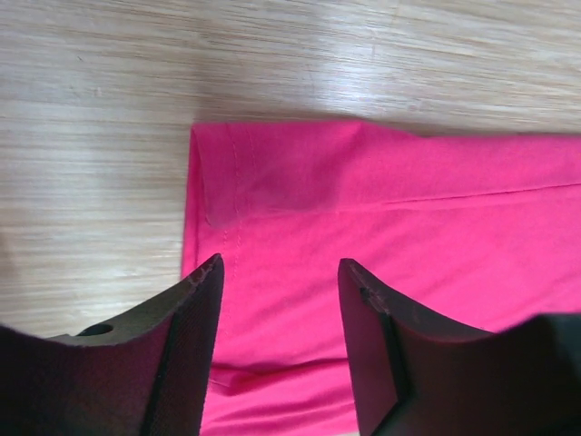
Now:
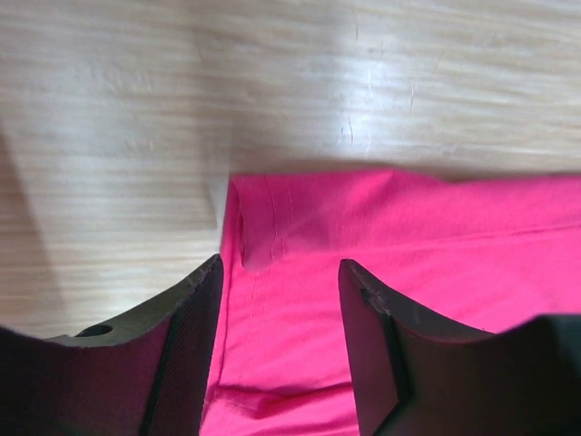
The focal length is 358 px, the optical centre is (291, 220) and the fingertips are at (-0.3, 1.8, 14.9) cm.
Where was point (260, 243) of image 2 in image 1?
[221, 197]
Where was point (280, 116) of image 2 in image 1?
[236, 61]
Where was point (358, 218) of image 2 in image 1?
[325, 172]
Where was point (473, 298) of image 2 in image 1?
[449, 267]
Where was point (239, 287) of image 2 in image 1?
[206, 249]
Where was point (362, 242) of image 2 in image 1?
[331, 198]
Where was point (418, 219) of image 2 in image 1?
[389, 175]
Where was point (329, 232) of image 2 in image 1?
[294, 187]
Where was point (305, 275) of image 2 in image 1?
[275, 238]
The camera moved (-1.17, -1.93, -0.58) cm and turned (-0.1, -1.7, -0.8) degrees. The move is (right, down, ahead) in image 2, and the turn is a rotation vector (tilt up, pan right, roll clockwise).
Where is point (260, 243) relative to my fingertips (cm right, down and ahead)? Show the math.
In image 1: (221, 197)
Lens distortion: small
With the camera's turn undone = (221, 197) rotated by (0.1, 1.7, 0.8) degrees = (232, 196)
Disparity in y = 196 − 243 = -47 px
Pixels from centre = 196 − 220 = -24 px
Depth = (focal length × move down − pixels from centre × move ahead) / disparity = (358 × (-1.93) − (-24) × (-0.58)) / (-47) = (-690.94 − 13.92) / (-47) = -704.86 / (-47) = 15.0 cm
Right of the camera = (x − centre x) × depth / focal length = (260 − 291) × 15.0 / 358 = -1.3 cm
Down from the camera = (y − centre y) × depth / focal length = (243 − 220) × 15.0 / 358 = 1.0 cm
From the fingertips = (right, down, depth) − fingertips = (-1.3, 1.0, 15.0) − (-0.3, 1.8, 14.9) = (-1.0, -0.8, 0.1) cm
Between the fingers? maybe
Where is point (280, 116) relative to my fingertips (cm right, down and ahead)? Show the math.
In image 1: (236, 61)
Lens distortion: small
With the camera's turn undone = (236, 61) rotated by (0.1, 1.7, 0.8) degrees = (249, 60)
Disparity in y = 60 − 116 = -56 px
Pixels from centre = 60 − 220 = -160 px
Depth = (focal length × move down − pixels from centre × move ahead) / disparity = (358 × (-1.93) − (-160) × (-0.58)) / (-56) = (-690.94 − 92.8) / (-56) = -783.74 / (-56) = 14.0 cm
Right of the camera = (x − centre x) × depth / focal length = (280 − 291) × 14.0 / 358 = -0.4 cm
Down from the camera = (y − centre y) × depth / focal length = (116 − 220) × 14.0 / 358 = -4.1 cm
From the fingertips = (right, down, depth) − fingertips = (-0.4, -4.1, 14.0) − (-0.3, 1.8, 14.9) = (-0.1, -5.9, -0.9) cm
Between the fingers? no
